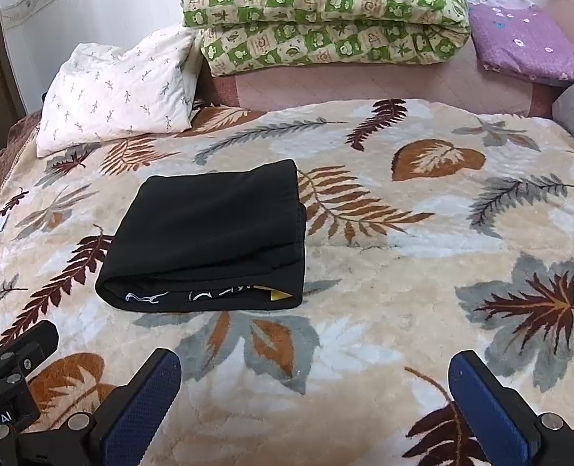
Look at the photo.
camera range to pixel 168,50 = 0.573 metres
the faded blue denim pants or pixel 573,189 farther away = not in view
viewer distance to pixel 404,266 = 0.271 metres
